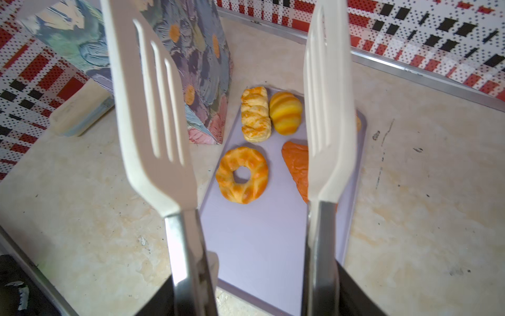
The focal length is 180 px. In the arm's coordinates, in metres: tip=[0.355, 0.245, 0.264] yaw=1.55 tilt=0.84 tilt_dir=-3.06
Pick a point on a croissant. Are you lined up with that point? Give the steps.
Croissant: pixel (286, 113)
Spot straight below the gripper: (269, 235)
Offset right in the picture: about 0.040 m
Offset up in the picture: about 0.206 m
Picture right, in the arm's axes = (cos(yaw), sin(yaw)) = (cos(1.55), sin(1.55)) = (0.021, 1.000)
Picture up, in the arm's axes = (-sin(yaw), cos(yaw)) = (-1.000, 0.021)
Move = offset right * picture right + offset up * picture up = 0.040 * (0.021, 1.000) + 0.206 * (-1.000, 0.021) = (-0.205, 0.044) m
New position = tip + move = (0.355, 0.245) + (-0.205, 0.044) = (0.150, 0.289) m
Length of the move = sqrt((-0.205)^2 + 0.044^2) = 0.210 m
Lined up (within 0.02 m)? 0.210 >= 0.02, so no
